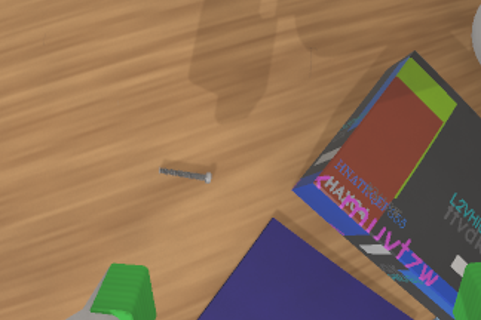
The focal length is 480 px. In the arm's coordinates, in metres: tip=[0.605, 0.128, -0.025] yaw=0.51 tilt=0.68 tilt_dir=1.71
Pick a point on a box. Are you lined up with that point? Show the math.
Box: at (434, 191)
Spot straight below the gripper: (248, 277)
Offset right in the picture ≈ 0.076 m
Offset up in the picture ≈ 0.036 m
Picture right, in the arm's axes = (cos(yaw), sin(yaw)) = (cos(0.51), sin(0.51)) = (0.873, 0.488)
Picture up, in the arm's axes = (-sin(yaw), cos(yaw)) = (-0.488, 0.873)
Move = offset right * picture right + offset up * picture up = 0.076 * (0.873, 0.488) + 0.036 * (-0.488, 0.873) = (0.049, 0.069) m
New position = tip + move = (0.605, 0.128) + (0.049, 0.069) = (0.654, 0.197) m
Distance to move = sqrt(0.049^2 + 0.069^2) = 0.085 m
Lined up (within 0.02 m)? 0.085 >= 0.02, so no
